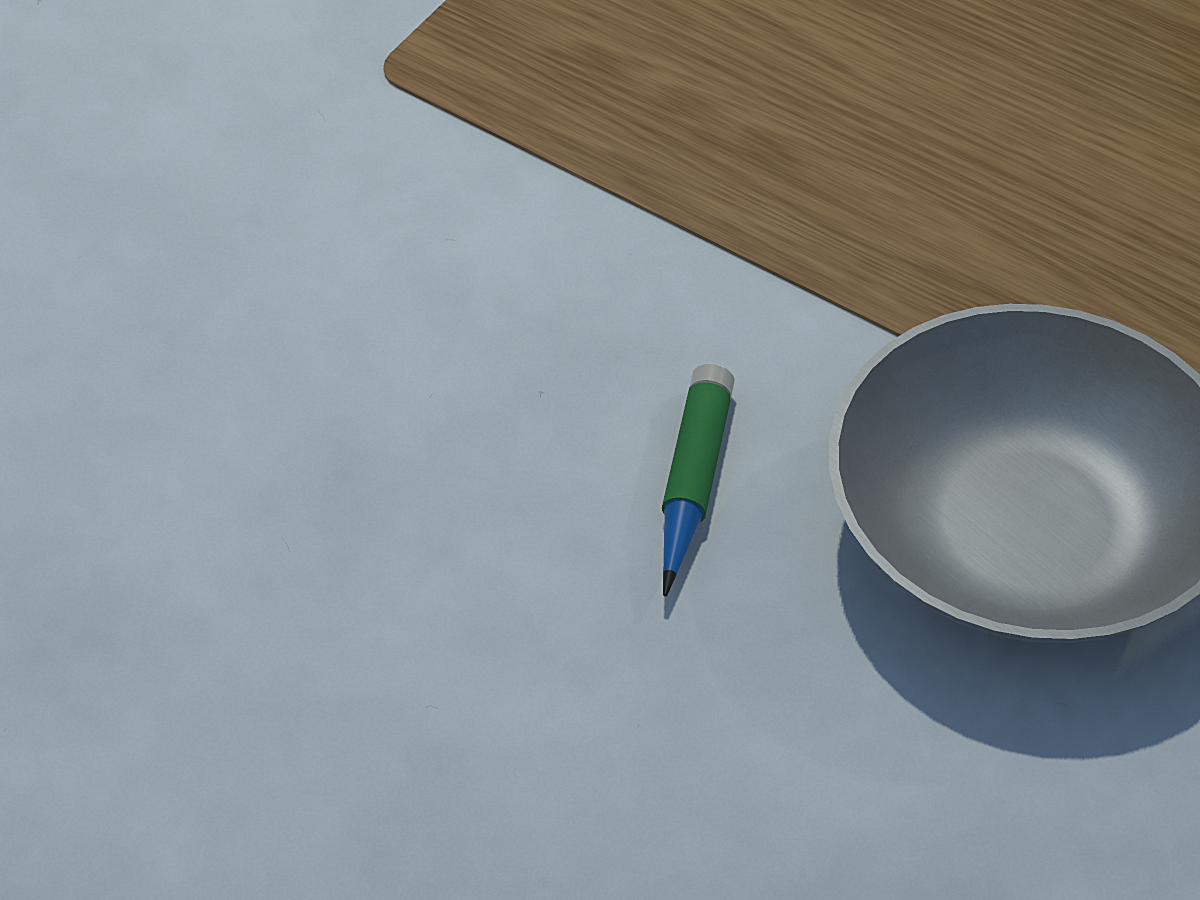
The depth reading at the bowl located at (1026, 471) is 0.82 m.
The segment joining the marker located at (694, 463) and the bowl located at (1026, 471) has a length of 0.11 m.
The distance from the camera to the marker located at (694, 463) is 0.81 m.
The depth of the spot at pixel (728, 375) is 0.83 m.
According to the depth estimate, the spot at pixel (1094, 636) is 0.75 m from the camera.
